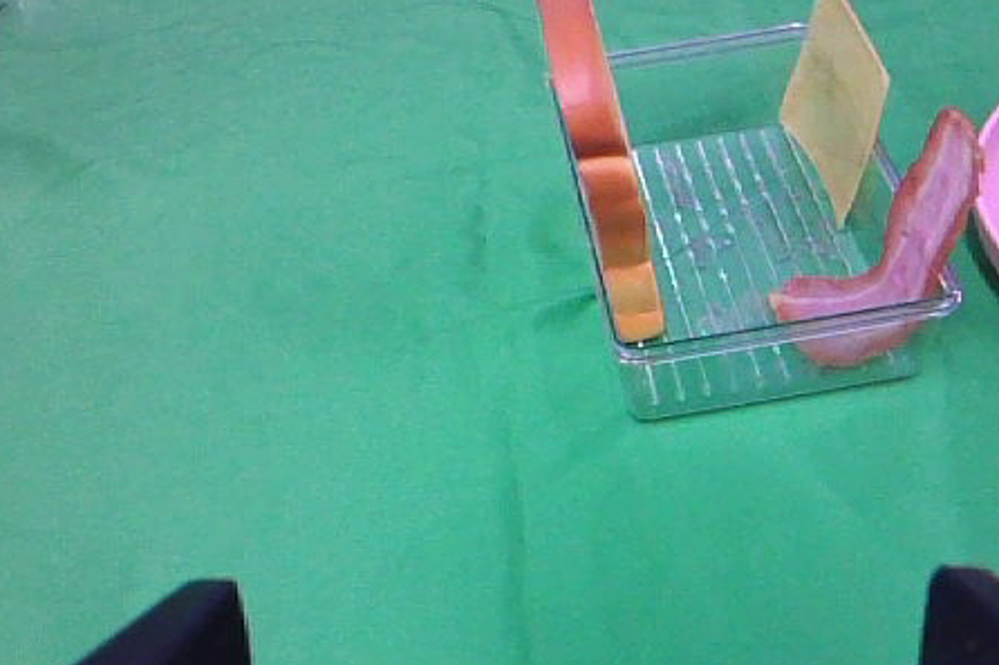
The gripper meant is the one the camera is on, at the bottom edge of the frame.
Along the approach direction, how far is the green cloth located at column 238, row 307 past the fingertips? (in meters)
0.382 m
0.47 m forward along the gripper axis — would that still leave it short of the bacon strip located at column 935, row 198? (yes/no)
no
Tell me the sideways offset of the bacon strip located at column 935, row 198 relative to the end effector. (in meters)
right 0.141 m
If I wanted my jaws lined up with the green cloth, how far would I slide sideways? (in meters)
left 0.151 m
